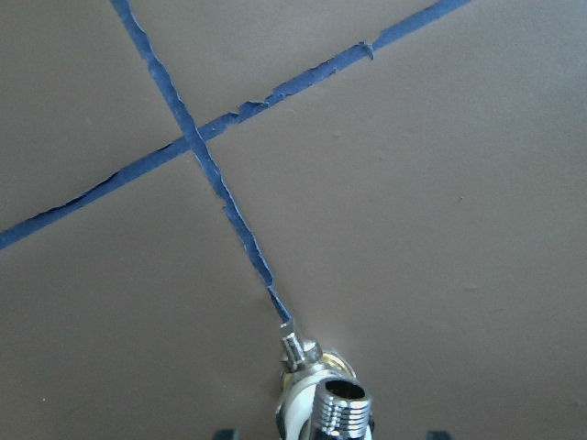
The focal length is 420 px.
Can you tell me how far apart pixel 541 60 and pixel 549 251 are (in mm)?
124

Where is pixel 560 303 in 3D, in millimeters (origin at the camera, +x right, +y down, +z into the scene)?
(167, 53, 263)

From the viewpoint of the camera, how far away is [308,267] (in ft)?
0.87

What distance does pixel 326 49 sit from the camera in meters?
0.28

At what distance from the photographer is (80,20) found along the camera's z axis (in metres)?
0.28

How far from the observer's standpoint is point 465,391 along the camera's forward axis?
260 millimetres

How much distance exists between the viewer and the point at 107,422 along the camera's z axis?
0.855 feet

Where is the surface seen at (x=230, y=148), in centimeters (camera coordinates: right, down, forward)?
(-4.0, -4.5, 27.2)

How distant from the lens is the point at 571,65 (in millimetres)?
274

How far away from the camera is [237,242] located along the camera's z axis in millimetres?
268

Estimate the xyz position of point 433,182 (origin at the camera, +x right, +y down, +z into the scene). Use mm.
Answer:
(89, -23, 269)

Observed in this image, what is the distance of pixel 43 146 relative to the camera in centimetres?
27.3

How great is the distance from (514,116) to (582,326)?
0.14 metres

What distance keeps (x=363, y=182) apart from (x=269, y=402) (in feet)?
0.49

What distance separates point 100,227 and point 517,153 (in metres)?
0.27

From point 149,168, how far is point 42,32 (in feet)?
0.39

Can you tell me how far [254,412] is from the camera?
261 millimetres

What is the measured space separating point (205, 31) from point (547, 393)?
0.32 metres
